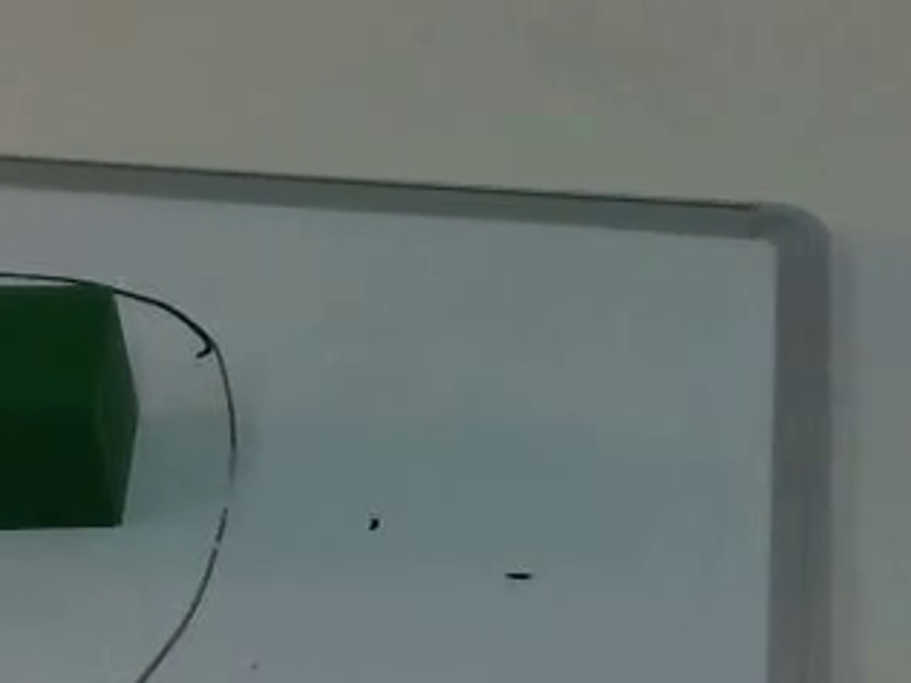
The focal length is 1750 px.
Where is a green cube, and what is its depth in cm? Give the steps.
Location: (18, 384)
Edges: (23, 286), (23, 528)
Apparent size = 528 − 286 = 242 px
Real size ≈ 6.6 cm
Depth = focal length × real size ÷ apparent size = 1750 × 6.6 ÷ 242 = 47.7 cm
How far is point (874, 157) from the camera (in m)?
0.600
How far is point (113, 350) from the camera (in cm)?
47.9
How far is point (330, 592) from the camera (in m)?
0.477
